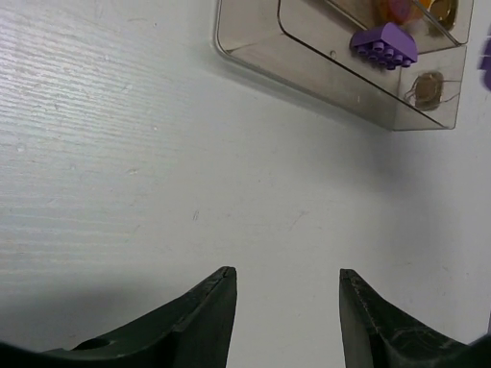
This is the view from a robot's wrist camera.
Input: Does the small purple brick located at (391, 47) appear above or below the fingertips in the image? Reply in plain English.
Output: The small purple brick located at (391, 47) appears above the fingertips in the image.
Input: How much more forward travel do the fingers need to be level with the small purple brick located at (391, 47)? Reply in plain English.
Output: Depth-wise, along the approach, the small purple brick located at (391, 47) lies in front of the fingers by 254 millimetres.
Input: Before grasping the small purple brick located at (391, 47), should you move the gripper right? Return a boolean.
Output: true
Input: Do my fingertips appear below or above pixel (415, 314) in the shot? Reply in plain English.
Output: In the shot, the fingertips are above pixel (415, 314).
